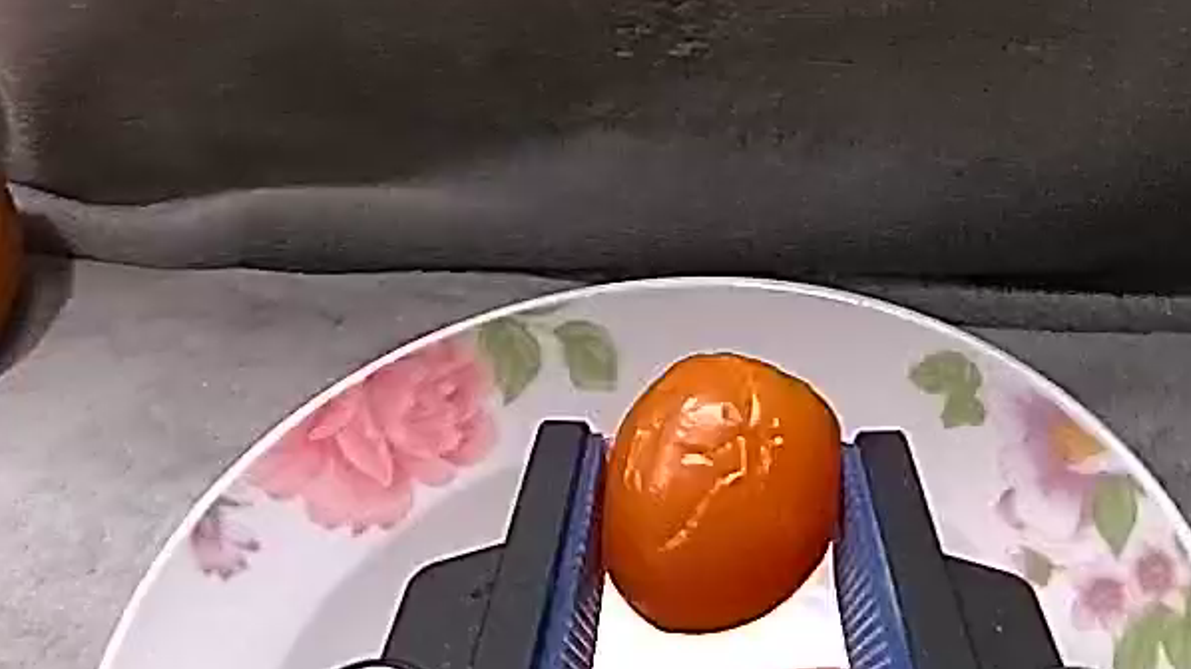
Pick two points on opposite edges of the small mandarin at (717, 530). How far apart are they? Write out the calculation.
True size ≈ 2.9 cm
Edge pixels: (711, 633), (730, 353)
Apparent size = sqrt((730 - 711)^2 + (633 - 353)^2) = 281 px
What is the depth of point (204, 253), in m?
0.30
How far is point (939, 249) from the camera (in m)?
0.25
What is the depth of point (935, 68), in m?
0.22
